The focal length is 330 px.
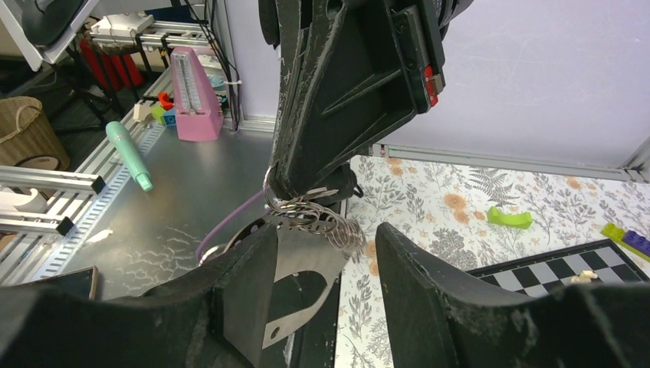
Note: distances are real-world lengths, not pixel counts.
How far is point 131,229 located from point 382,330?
0.483m

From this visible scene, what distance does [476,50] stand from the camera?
0.684m

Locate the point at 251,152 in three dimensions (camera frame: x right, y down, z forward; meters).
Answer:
(-0.179, -0.083, 0.777)

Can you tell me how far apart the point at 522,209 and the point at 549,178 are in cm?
14.4

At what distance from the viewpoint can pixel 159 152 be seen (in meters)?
0.762

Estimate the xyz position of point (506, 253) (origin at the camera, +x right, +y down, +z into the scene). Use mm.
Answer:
(329, 121, 609)

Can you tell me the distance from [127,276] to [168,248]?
7.5 centimetres

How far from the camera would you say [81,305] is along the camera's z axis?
3.8 cm

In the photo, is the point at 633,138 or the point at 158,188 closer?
the point at 158,188

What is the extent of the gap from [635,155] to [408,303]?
1.044 m

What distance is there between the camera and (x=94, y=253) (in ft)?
1.891

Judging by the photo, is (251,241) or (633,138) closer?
(251,241)

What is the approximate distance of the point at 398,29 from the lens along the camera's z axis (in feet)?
0.499

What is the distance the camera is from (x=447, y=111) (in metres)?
0.792

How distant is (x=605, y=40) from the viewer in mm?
640

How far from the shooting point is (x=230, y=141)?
80.0cm

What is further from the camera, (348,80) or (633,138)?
(633,138)

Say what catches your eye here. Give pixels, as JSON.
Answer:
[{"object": "keyring", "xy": [326, 218]}]
